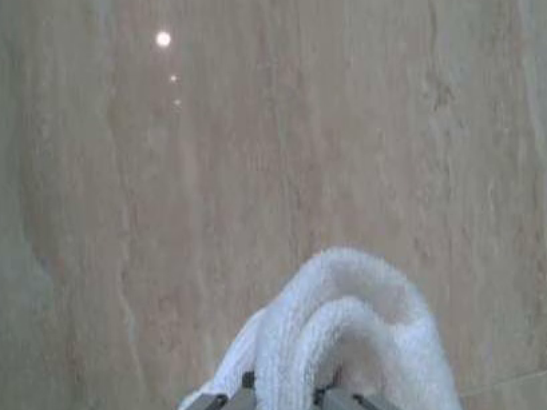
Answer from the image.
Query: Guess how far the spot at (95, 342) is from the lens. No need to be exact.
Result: 10 in.
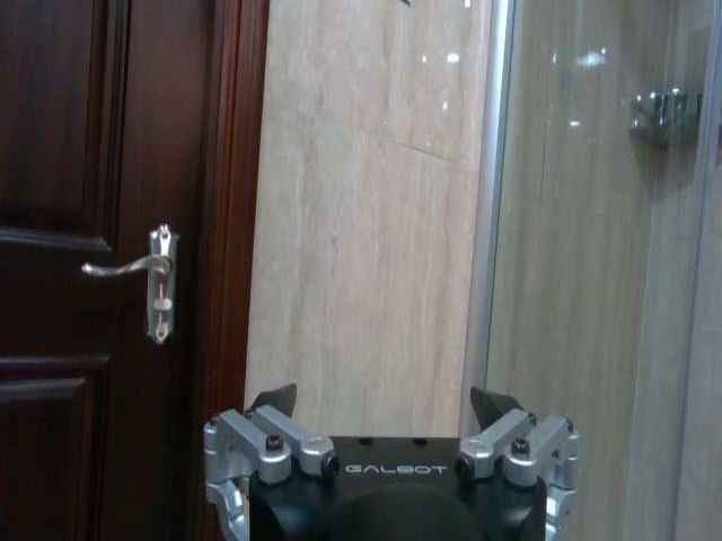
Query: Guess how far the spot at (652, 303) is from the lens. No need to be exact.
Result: 22 in.
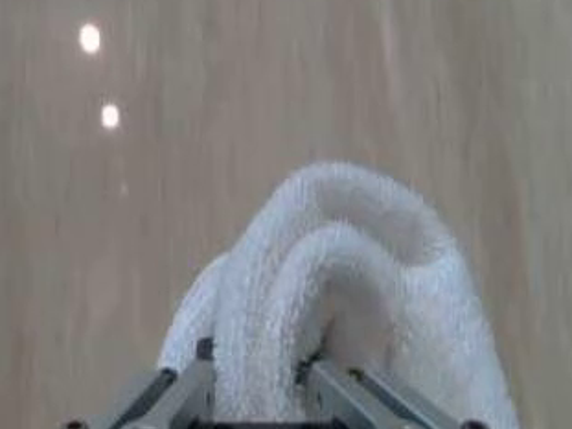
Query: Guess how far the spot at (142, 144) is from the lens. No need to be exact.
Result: 11 in.
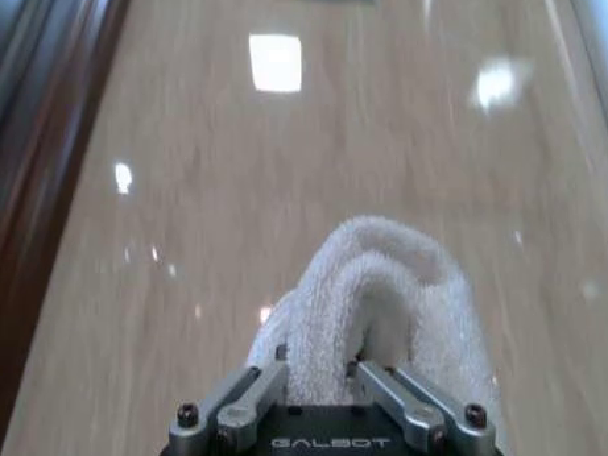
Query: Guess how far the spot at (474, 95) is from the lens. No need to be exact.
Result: 17 in.
